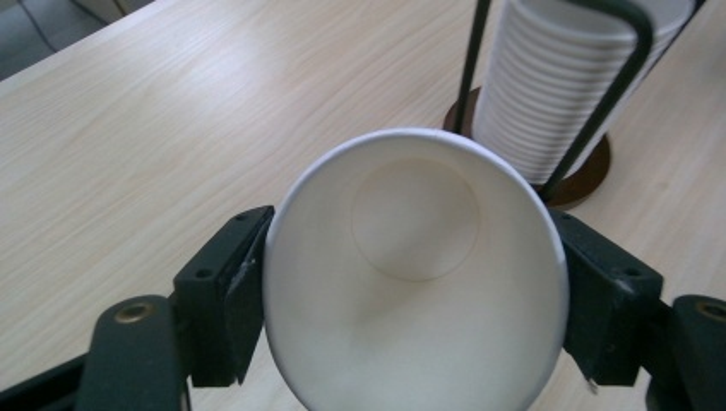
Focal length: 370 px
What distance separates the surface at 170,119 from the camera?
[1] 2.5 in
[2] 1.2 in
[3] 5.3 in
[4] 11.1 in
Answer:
4
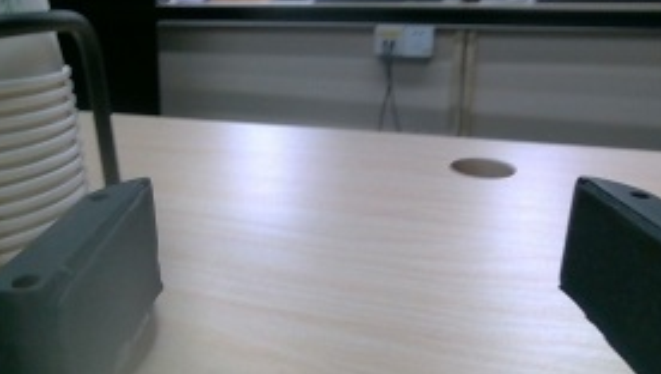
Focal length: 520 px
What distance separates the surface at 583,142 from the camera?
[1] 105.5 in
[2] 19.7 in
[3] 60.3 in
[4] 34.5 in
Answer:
3
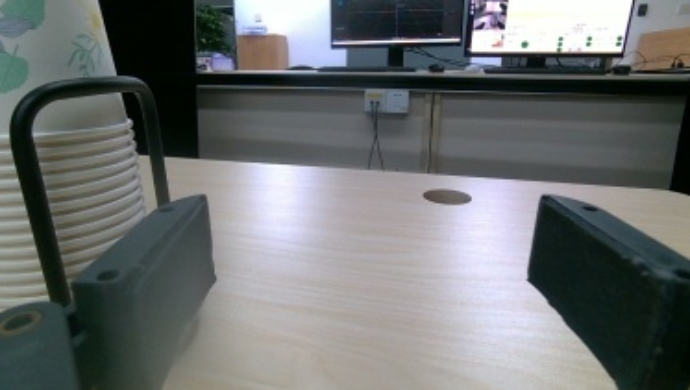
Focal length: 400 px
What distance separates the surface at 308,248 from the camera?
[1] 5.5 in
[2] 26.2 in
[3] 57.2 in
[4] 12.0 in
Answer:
4
